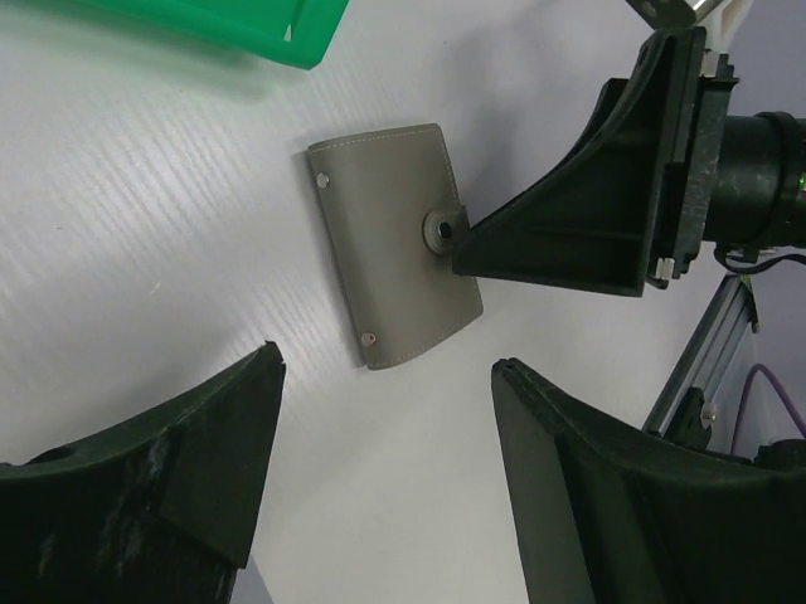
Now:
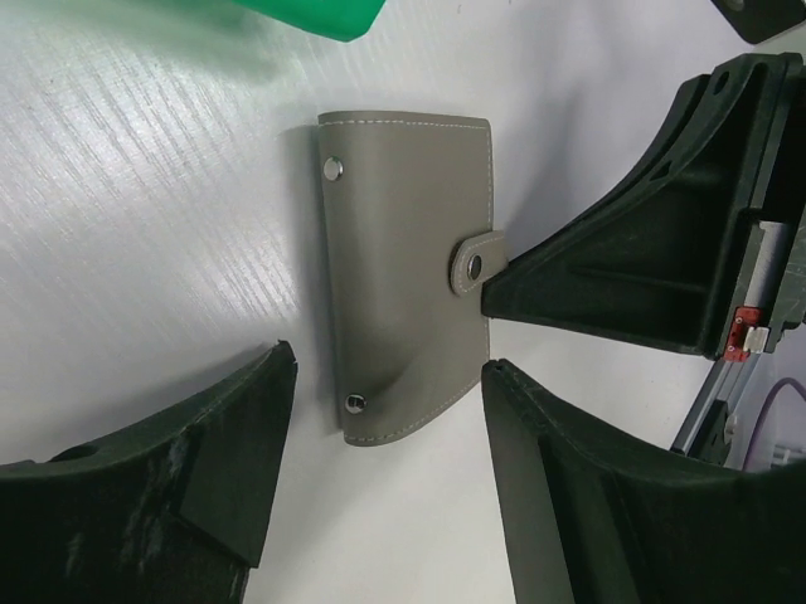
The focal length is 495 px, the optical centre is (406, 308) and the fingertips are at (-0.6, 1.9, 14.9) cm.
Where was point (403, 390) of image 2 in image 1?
[404, 326]
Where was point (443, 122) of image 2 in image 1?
[402, 132]
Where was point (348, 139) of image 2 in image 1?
[331, 157]
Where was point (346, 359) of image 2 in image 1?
[358, 308]
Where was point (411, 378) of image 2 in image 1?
[409, 317]
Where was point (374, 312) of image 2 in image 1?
[371, 275]
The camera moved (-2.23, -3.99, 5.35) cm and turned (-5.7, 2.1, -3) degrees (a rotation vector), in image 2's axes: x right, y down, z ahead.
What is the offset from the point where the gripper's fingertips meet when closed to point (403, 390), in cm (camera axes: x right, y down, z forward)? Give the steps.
Same point in image 1: (404, 326)
Lens distortion: small
Without the rotation = (404, 326) rotated by (5.7, -2.1, 3) degrees = (386, 276)
Parallax in y = 276 - 390 = -114 px
Pixels from centre = 276 - 308 = -32 px
Depth = (focal length * move down - pixels from centre * move ahead) / parallax = (495 * (-3.99) - (-32) * 5.35) / (-114) = (-1975.05 - (-171.2)) / (-114) = -1803.85 / (-114) = 15.8 cm
Right of the camera = (x - centre x) * depth / focal length = (403 - 406) * 15.8 / 495 = -0.1 cm
Down from the camera = (y - centre y) * depth / focal length = (390 - 308) * 15.8 / 495 = 2.6 cm
Offset = (right, down, depth) - fingertips = (-0.1, 2.6, 15.8) - (-0.6, 1.9, 14.9) = (0.5, 0.7, 0.9) cm
Between the fingers? maybe
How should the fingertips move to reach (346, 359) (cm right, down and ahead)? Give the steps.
Same point in image 1: (358, 308)
Lens distortion: small
Without the rotation = (358, 308) rotated by (5.7, -2.1, 3) degrees = (341, 255)
Parallax in y = 255 - 359 = -104 px
Pixels from centre = 255 - 308 = -53 px
Depth = (focal length * move down - pixels from centre * move ahead) / parallax = (495 * (-3.99) - (-53) * 5.35) / (-104) = (-1975.05 - (-283.55)) / (-104) = -1691.5 / (-104) = 16.3 cm
Right of the camera = (x - centre x) * depth / focal length = (346 - 406) * 16.3 / 495 = -2.0 cm
Down from the camera = (y - centre y) * depth / focal length = (359 - 308) * 16.3 / 495 = 1.7 cm
Offset = (right, down, depth) - fingertips = (-2.0, 1.7, 16.3) - (-0.6, 1.9, 14.9) = (-1.4, -0.2, 1.4) cm
Between the fingers? maybe
